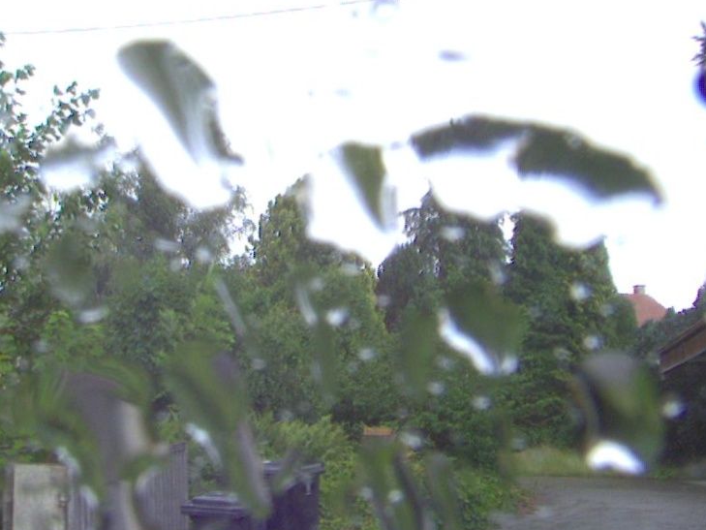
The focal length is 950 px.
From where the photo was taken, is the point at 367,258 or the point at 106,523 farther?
the point at 367,258

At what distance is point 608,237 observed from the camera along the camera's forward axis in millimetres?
41185

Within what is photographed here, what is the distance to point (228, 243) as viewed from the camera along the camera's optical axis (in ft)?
137

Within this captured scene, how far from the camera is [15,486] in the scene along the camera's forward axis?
5.49 m

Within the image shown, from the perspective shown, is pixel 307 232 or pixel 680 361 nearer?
pixel 680 361

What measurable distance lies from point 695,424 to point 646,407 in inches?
59.2

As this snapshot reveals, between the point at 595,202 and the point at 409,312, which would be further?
the point at 595,202

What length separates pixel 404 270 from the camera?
35.8m

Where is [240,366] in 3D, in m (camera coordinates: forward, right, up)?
(12.89, -1.55, -1.33)

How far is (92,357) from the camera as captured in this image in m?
6.34

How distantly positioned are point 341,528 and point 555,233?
110ft

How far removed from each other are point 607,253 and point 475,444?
2367cm

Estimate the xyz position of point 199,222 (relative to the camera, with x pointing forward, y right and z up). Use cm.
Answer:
(4143, -673, 176)

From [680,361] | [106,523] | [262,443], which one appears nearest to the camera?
[106,523]

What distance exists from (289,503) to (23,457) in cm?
174

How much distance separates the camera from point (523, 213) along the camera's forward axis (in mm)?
41900

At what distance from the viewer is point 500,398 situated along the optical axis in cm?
1773

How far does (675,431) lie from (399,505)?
2216 cm

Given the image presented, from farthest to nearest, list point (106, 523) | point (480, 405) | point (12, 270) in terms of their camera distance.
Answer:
point (480, 405), point (12, 270), point (106, 523)

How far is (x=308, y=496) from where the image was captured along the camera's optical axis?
625 cm

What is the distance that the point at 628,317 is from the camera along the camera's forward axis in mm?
35950

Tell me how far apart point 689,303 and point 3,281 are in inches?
1044

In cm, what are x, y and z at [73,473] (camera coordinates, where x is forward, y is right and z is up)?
(542, -167, -118)
